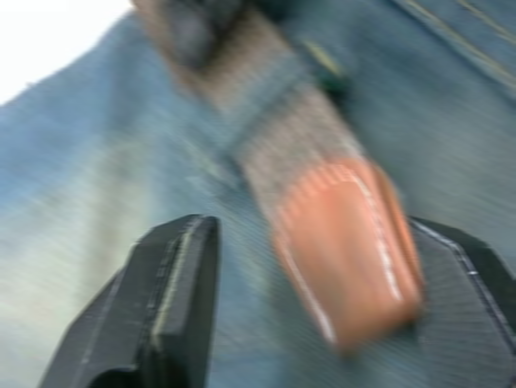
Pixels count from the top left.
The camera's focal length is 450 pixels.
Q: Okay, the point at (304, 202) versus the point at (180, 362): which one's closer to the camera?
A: Of the point at (304, 202) and the point at (180, 362), the camera is closer to the point at (180, 362).
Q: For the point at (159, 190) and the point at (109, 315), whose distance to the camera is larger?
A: Ranking the point at (159, 190) and the point at (109, 315) by depth, the farther comes out as the point at (159, 190).
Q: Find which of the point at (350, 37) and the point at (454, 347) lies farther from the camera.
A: In terms of distance to the camera, between the point at (350, 37) and the point at (454, 347) the larger belongs to the point at (350, 37).
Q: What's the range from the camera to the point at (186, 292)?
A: Measured from the camera, the point at (186, 292) is 6.6 centimeters away.
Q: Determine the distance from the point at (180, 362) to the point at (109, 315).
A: The distance separating the point at (180, 362) and the point at (109, 315) is roughly 1.2 centimeters.
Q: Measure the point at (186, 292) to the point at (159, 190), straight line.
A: The distance from the point at (186, 292) to the point at (159, 190) is 6.8 centimeters.
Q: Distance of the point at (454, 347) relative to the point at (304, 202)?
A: From the point at (304, 202) to the point at (454, 347) it is 4.0 centimeters.
